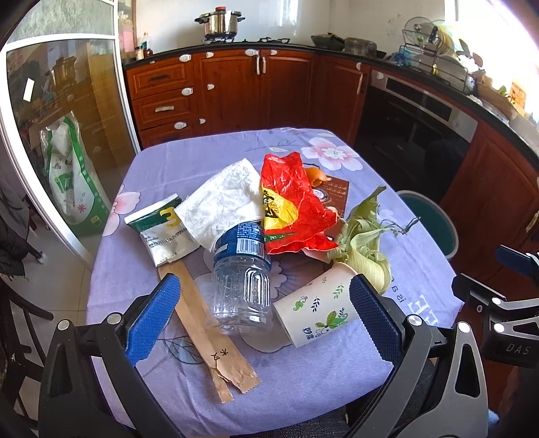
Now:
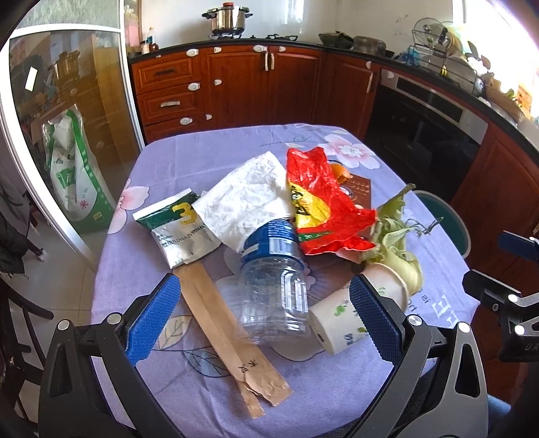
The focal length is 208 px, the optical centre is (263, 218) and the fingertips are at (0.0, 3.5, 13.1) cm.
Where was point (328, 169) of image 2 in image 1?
[302, 173]
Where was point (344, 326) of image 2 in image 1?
[302, 320]
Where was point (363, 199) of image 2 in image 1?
[338, 201]
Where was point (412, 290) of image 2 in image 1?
[378, 290]
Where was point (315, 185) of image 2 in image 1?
[287, 189]
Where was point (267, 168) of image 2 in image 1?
[242, 174]
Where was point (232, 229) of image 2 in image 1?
[207, 231]
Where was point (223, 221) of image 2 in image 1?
[201, 224]
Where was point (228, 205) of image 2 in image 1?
[206, 209]
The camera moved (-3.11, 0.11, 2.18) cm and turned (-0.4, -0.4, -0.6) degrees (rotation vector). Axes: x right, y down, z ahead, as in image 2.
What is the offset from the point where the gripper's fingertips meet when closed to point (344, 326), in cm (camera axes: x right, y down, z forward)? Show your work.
In image 1: (302, 320)
Lens distortion: too large to triangulate
Depth by eye ≈ 14.3 cm
Right of the camera ≈ 6.6 cm
Down from the camera ≈ 8.8 cm
Offset = (right, down, depth) − fingertips = (6.6, 8.8, 14.3) − (0.0, 3.5, 13.1) = (6.6, 5.3, 1.2) cm
Is that point where the fingertips would close? no
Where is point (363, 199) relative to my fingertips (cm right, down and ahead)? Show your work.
In image 1: (338, 201)
Lens distortion: too large to triangulate
Depth by eye ≈ 28.8 cm
Right of the camera ≈ 15.3 cm
Down from the camera ≈ -3.0 cm
Offset = (right, down, depth) − fingertips = (15.3, -3.0, 28.8) − (0.0, 3.5, 13.1) = (15.3, -6.5, 15.7) cm
Is that point where the fingertips would close? no
